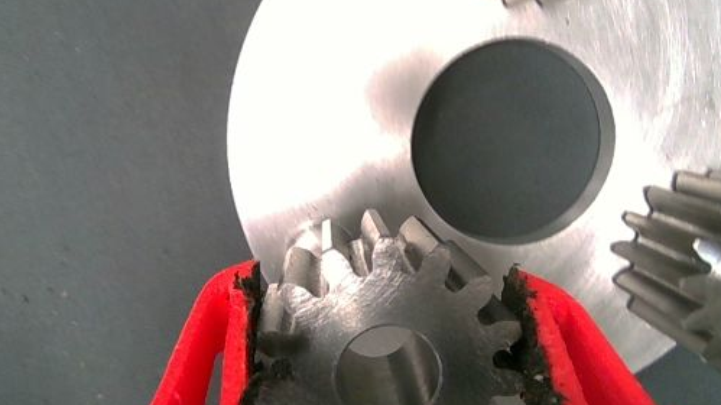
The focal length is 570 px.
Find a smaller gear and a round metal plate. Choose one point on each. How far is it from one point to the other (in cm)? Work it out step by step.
Smaller gear: at (701, 281), depth ≈ 11.5 cm
Round metal plate: at (367, 13), depth ≈ 13.0 cm
Offset across the image ≈ 9.0 cm
Depth offset = 13.0 − 11.5 = 1.5 cm
Straight-line distance = √(offset across the image² + depth offset²) = √(9.0² + 1.5²) = 9.1 cm
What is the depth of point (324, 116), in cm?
13.2
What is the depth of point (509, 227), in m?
0.145
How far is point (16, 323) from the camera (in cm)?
14.1
